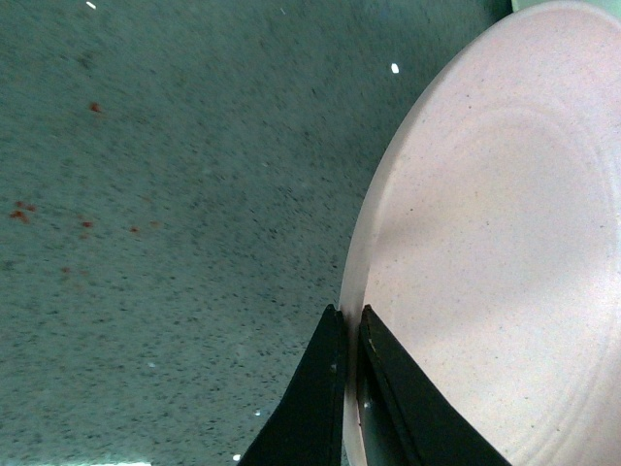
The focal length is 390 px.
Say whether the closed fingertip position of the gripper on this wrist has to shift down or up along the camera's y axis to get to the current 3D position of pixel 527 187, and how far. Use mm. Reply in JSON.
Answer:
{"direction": "up", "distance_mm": 43}

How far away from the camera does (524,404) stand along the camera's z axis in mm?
162

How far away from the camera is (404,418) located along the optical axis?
6.4 centimetres

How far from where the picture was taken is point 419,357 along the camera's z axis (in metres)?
0.13

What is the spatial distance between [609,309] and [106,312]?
27.2 centimetres

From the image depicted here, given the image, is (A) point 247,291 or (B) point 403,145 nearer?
(B) point 403,145

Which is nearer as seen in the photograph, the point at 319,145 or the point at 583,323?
the point at 583,323

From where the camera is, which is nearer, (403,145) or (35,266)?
(403,145)

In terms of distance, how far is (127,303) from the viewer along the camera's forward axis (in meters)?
0.23

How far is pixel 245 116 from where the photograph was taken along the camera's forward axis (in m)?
0.25

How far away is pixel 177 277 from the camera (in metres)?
0.23

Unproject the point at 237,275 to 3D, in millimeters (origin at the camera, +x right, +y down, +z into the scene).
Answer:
(-45, 23, 241)

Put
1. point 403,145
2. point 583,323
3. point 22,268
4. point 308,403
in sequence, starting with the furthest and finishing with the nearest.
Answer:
point 22,268
point 583,323
point 403,145
point 308,403

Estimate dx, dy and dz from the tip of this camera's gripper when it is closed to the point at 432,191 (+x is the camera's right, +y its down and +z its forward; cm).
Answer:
(3.3, -3.7, 3.0)

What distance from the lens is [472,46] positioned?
10.8 cm

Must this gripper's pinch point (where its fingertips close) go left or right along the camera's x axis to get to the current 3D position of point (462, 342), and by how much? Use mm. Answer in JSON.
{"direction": "right", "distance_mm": 47}

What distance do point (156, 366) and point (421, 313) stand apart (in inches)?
6.65

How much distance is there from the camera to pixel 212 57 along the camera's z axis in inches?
9.98

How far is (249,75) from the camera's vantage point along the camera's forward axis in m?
0.26

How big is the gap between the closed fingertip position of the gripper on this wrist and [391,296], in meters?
0.03

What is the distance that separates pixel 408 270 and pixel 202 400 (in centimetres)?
16.6

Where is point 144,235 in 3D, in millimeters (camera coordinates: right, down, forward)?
(-101, -2, 234)

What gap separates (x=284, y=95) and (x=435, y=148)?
0.16m

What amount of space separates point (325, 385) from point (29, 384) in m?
0.22

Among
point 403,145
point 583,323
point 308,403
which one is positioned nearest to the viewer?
point 308,403

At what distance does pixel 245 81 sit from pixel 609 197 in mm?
218

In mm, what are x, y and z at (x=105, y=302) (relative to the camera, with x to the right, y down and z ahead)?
(-121, 37, 226)
